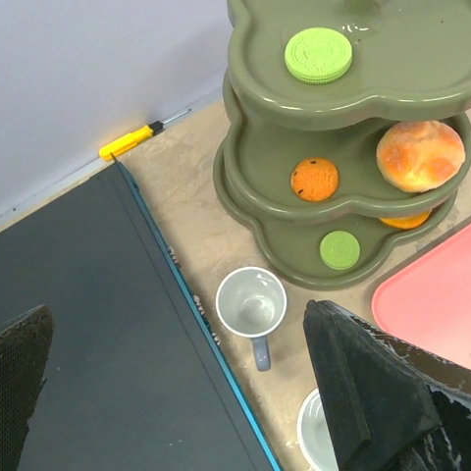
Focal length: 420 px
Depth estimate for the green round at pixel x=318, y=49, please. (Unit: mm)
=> The z-distance from the camera to the green round at pixel x=318, y=49 is 281 mm.
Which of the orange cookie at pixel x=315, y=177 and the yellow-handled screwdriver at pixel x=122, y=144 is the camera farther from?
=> Of the orange cookie at pixel x=315, y=177 and the yellow-handled screwdriver at pixel x=122, y=144, the one with the larger depth is the yellow-handled screwdriver.
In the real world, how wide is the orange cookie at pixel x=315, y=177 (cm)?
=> Measured across, the orange cookie at pixel x=315, y=177 comes to 4.2 cm.
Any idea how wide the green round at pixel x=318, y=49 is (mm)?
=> Width-wise, the green round at pixel x=318, y=49 comes in at 43 mm.
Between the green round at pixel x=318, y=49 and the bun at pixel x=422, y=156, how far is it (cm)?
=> The segment joining the bun at pixel x=422, y=156 and the green round at pixel x=318, y=49 has a length of 12.6 cm.
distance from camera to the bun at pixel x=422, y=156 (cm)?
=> The bun at pixel x=422, y=156 sits 33.4 cm from the camera.
